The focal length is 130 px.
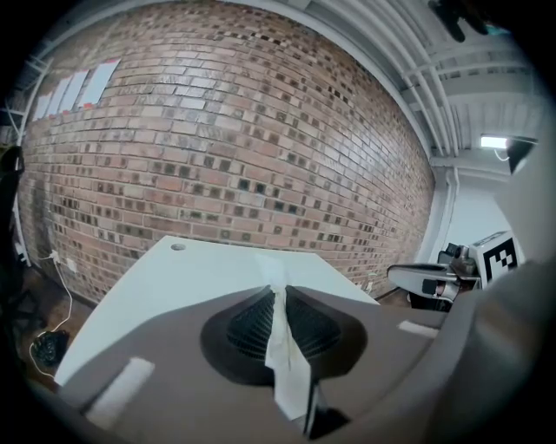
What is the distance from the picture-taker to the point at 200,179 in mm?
488

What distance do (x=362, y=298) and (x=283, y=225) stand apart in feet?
1.56

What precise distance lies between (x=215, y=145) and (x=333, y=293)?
73.3 centimetres

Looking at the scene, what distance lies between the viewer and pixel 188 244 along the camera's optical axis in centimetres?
47.4

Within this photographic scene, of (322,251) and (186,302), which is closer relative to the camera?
(186,302)

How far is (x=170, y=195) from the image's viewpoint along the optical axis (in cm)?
45.9

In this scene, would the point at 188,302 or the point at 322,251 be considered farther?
the point at 322,251

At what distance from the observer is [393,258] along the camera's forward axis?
4.317ft

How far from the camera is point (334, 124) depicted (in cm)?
62.1

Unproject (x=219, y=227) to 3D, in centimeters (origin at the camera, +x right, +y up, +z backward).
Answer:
(-26.1, -3.1, -56.4)

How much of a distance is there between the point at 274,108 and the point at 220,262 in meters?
0.71

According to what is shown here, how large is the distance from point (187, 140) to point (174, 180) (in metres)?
0.18

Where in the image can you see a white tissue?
(282, 347)

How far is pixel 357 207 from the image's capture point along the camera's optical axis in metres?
0.83

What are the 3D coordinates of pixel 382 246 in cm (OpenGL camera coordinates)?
(106.7, -26.3, -109.6)

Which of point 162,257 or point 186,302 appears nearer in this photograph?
point 186,302

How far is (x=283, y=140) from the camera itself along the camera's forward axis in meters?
0.56

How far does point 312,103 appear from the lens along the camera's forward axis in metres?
0.55
